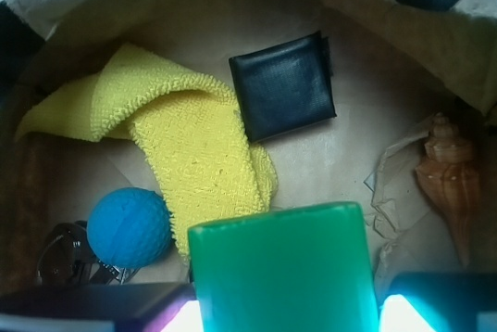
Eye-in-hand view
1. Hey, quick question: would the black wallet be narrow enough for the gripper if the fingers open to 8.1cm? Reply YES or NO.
YES.
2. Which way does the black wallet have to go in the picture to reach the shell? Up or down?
Down.
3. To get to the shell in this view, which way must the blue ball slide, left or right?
Right.
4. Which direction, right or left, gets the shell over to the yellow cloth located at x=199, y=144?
Left.
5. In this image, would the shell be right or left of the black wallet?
Right.
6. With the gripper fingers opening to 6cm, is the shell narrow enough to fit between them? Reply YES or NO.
YES.
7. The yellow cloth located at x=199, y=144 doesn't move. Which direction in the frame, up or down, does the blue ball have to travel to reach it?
Up.
